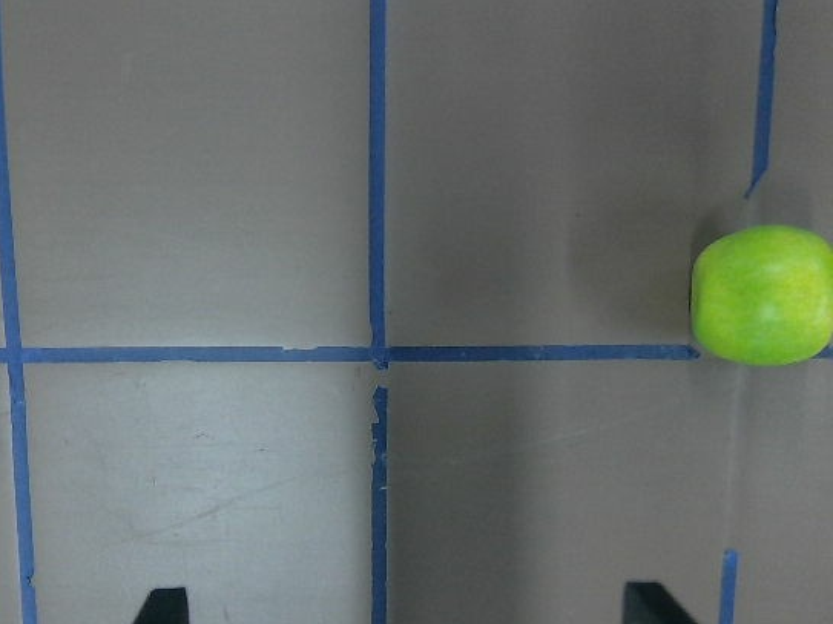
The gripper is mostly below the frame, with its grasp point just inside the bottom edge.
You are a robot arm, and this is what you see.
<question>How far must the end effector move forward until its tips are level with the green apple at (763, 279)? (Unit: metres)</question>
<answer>Around 0.246 metres to go.</answer>
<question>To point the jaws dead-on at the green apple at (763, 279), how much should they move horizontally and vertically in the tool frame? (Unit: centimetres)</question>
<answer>Move the gripper 21.8 centimetres to the right and 6.7 centimetres up.</answer>
